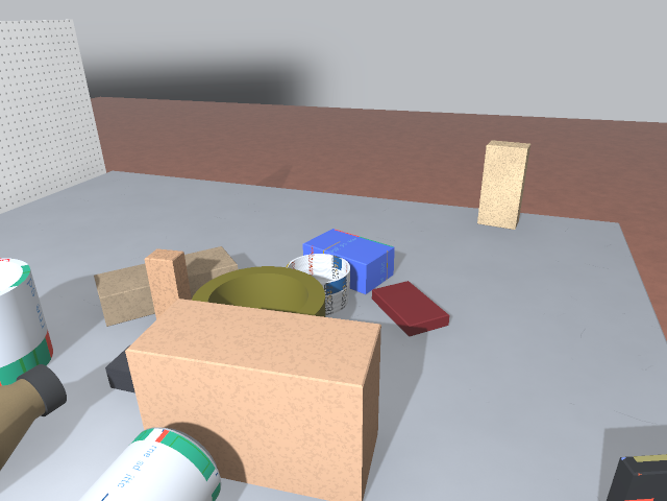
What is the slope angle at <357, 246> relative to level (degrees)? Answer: About 0 deg.
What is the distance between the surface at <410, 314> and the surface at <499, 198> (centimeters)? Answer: About 25.3 cm.
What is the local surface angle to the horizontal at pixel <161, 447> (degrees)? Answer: About 6 deg.
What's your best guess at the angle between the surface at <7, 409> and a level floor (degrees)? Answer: About 55 deg.
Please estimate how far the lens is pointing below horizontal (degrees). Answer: About 26 deg.
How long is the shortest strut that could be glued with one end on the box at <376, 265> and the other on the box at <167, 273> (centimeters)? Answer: About 12.5 cm.
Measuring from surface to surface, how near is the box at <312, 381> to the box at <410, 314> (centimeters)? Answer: About 10.9 cm.
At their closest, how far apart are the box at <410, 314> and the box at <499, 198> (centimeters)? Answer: About 19.6 cm.
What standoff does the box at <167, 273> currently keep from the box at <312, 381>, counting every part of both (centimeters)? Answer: About 9.4 cm.
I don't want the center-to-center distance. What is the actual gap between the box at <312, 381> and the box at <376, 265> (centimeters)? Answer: About 16.8 cm.
